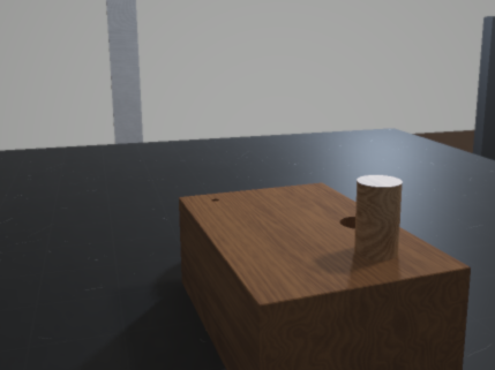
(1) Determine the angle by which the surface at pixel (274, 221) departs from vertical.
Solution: 90°
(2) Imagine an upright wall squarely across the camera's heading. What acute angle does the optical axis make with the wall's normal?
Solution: 15°
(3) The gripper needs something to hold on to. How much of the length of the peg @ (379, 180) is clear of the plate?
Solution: 4cm
